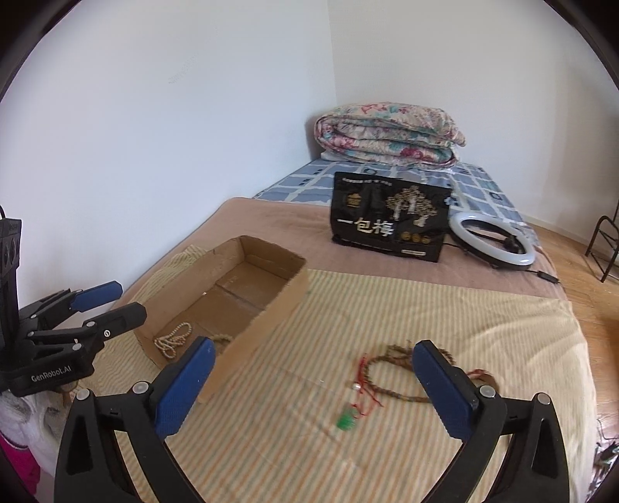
What distance is the spot at pixel (x=166, y=360) from the camera at? [cm] A rough figure will do. 29 centimeters
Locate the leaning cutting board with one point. No leaning cutting board in view
dist the spot at pixel (x=220, y=336) to the spot at pixel (x=395, y=77)? [cm] A rough figure will do. 166 centimeters
Tell me which of the spot at pixel (x=294, y=258) and the small green charm sits nearer to the lens. The small green charm
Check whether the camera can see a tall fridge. No
